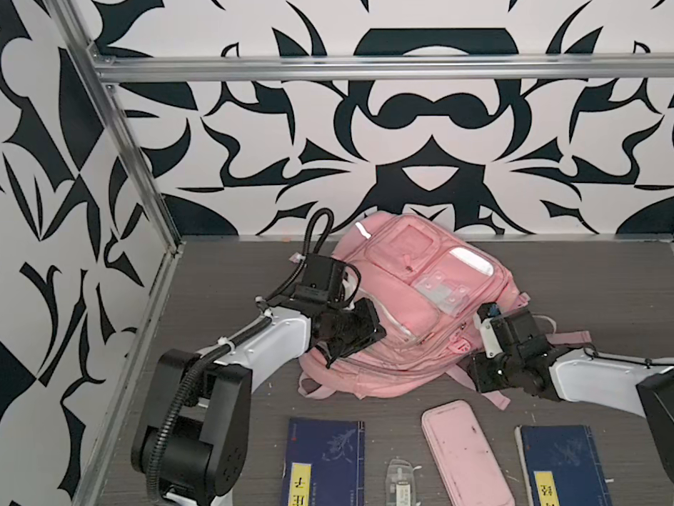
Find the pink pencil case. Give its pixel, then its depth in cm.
(481, 498), 84.4 cm
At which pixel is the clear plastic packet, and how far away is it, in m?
(400, 472), 0.886 m
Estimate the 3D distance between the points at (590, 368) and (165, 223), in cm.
98.0
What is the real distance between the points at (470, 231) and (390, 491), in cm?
63.5
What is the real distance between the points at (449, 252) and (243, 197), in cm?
47.3
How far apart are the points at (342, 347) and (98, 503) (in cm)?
46.8
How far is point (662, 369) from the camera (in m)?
0.570
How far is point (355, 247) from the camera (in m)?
1.147
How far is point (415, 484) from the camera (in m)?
0.878
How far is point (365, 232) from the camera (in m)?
1.191
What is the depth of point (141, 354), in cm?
109.2
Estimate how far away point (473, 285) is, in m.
1.096
